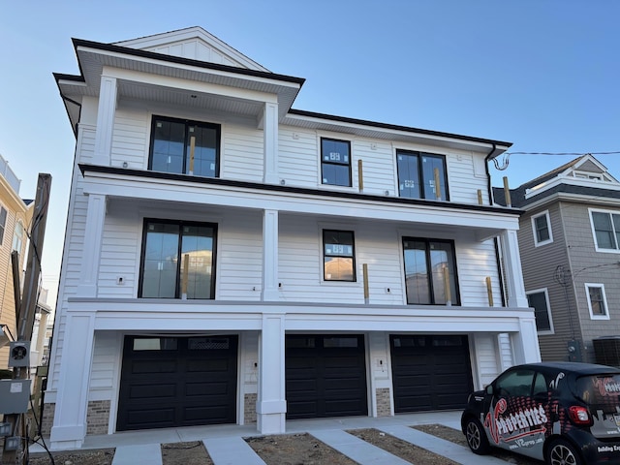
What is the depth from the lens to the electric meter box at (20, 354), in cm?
568.4
